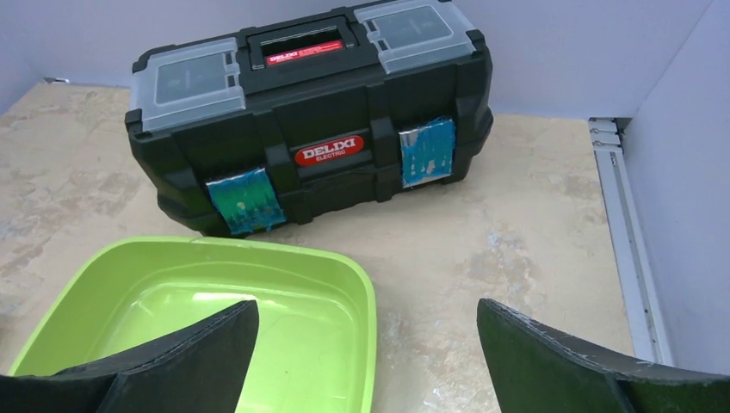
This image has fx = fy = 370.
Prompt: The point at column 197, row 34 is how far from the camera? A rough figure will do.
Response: ~65 cm.

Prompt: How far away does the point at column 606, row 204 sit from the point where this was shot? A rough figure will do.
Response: ~53 cm.

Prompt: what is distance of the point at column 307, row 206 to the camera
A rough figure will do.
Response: ~49 cm.

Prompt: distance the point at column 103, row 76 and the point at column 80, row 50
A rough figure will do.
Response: ~6 cm.

